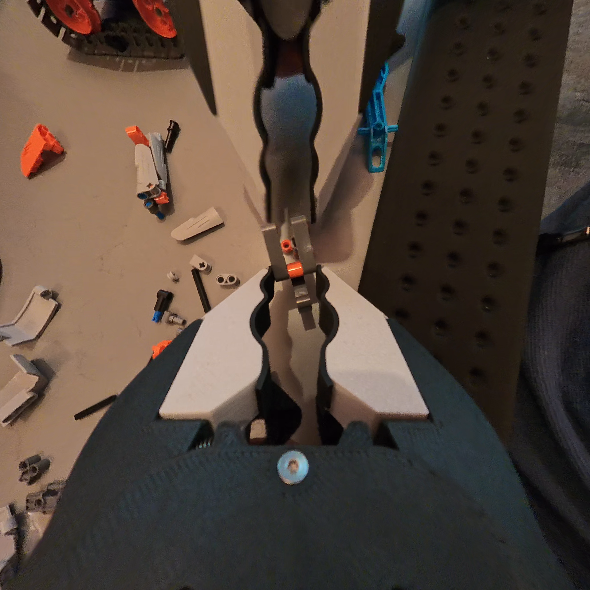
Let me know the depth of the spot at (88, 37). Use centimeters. 22.6 centimeters
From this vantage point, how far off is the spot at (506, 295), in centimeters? 14.7 centimeters
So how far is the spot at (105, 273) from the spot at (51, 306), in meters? 0.047 meters
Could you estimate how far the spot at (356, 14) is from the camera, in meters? 0.102 meters
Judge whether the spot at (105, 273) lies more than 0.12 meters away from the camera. yes
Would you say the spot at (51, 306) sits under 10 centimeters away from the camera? no
